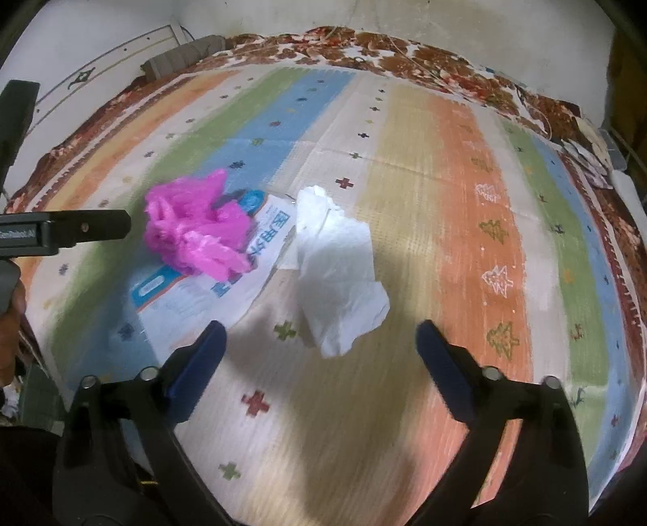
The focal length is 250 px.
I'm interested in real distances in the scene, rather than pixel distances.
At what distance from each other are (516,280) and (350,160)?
0.812ft

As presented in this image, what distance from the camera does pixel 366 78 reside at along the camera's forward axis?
1.668ft

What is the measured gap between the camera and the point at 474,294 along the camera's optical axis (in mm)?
202

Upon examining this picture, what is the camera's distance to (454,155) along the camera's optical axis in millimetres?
325

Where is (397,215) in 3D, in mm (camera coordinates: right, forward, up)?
(80, 250, 42)

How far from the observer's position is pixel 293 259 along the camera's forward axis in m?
0.216

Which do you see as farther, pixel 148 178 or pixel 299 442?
pixel 148 178

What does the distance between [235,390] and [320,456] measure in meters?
0.077

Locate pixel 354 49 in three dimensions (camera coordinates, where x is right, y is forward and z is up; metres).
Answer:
(0.120, 0.650, 0.731)

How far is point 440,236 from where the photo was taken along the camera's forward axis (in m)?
0.238

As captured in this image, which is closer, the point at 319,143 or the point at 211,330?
the point at 211,330

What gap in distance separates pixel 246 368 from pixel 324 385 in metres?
0.058

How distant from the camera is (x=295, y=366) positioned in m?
0.165

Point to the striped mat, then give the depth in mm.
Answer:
[445,170], 301 mm

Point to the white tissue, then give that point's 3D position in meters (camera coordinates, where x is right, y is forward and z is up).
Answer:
[337,263], at (0.012, 0.177, -0.005)

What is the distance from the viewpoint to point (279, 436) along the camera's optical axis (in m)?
0.136

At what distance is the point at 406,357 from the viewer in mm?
171

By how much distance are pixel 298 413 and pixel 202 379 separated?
0.093 metres

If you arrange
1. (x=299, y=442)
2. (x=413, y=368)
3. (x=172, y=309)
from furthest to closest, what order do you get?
(x=172, y=309) → (x=413, y=368) → (x=299, y=442)
